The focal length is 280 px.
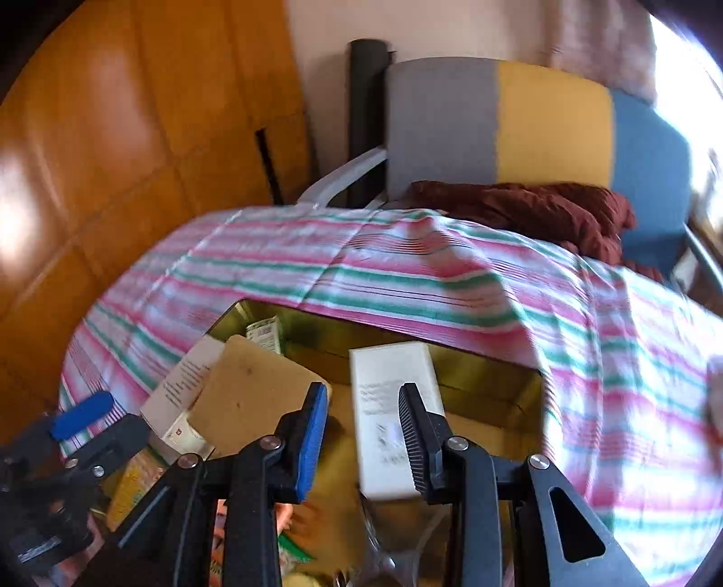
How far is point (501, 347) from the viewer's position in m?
0.22

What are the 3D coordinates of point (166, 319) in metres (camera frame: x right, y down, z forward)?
(-0.279, 0.005, 0.330)

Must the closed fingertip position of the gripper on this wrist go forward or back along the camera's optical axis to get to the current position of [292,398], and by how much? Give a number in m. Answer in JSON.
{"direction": "forward", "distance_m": 0.021}

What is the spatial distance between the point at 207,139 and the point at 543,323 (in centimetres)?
103.2

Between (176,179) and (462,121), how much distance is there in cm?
90.4

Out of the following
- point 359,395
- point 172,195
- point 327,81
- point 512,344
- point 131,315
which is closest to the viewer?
point 359,395

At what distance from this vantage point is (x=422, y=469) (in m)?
0.07

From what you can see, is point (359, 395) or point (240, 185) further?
point (240, 185)

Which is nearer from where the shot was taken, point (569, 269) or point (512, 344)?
point (512, 344)

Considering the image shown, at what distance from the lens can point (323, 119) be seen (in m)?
1.08

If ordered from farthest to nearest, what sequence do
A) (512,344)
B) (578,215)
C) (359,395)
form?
(578,215) → (512,344) → (359,395)

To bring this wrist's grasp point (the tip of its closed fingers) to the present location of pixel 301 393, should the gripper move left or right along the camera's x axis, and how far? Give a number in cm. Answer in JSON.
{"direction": "left", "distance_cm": 3.5}

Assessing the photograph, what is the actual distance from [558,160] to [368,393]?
0.86 m

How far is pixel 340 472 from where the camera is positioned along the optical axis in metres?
0.17

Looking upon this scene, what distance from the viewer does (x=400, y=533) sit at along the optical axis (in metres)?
0.14

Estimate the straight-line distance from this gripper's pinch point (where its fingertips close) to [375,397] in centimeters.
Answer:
3.5

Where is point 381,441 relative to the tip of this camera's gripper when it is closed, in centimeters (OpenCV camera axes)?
(1.1, 3.2, 1.2)

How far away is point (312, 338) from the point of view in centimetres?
24.2

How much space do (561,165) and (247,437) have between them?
92.9 cm

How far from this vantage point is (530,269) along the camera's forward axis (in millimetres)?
288

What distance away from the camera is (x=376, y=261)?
1.106ft

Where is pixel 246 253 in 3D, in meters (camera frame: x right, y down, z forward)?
(-0.182, -0.101, 0.414)

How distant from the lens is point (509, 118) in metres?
0.57

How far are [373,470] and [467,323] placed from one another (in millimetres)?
169

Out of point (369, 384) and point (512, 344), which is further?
point (512, 344)

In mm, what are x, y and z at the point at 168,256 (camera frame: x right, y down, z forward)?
(-406, -127, 478)
